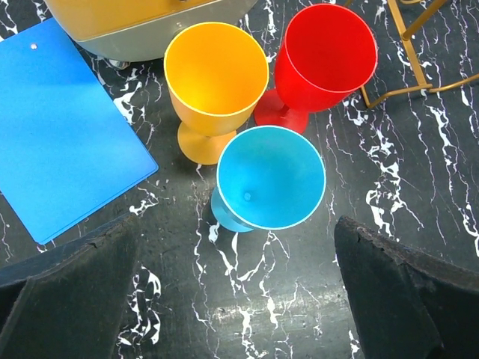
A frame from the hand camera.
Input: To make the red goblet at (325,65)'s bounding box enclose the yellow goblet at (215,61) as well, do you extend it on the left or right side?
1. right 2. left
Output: 2.
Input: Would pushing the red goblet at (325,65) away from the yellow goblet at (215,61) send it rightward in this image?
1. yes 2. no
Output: 1.
